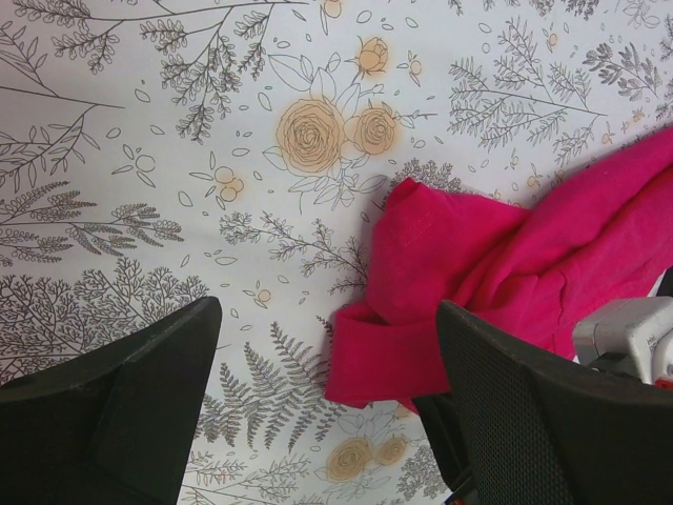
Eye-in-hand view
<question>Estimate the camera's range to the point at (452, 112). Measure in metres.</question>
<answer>approx. 0.260 m</answer>
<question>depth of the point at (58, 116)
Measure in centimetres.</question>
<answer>approx. 17.0 cm</answer>
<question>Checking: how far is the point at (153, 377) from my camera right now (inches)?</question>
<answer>approx. 3.7 in</answer>
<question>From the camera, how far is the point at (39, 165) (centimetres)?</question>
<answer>approx. 17.2 cm</answer>
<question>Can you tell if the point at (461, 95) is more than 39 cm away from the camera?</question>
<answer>no</answer>
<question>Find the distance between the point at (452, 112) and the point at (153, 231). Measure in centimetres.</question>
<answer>approx. 19.2 cm</answer>
